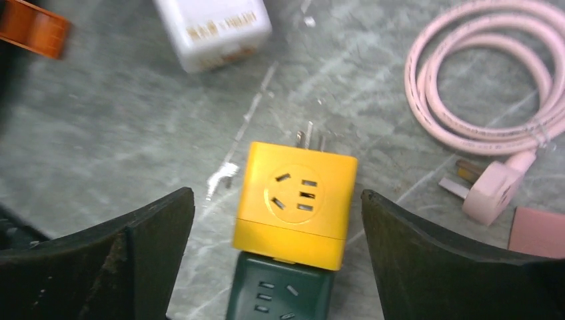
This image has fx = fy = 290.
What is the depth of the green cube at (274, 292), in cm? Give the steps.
Actual size ≈ 5.4 cm
Opposite edges: (232, 285), (329, 303)
Apparent size = √((329 - 232)² + (303 - 285)²) = 99 px
Distance from the camera = focal length · actual size / apparent size = 290 · 5.4 / 99 = 15.8 cm
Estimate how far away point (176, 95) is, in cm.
23.1
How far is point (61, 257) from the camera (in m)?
0.064
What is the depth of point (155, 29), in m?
0.235
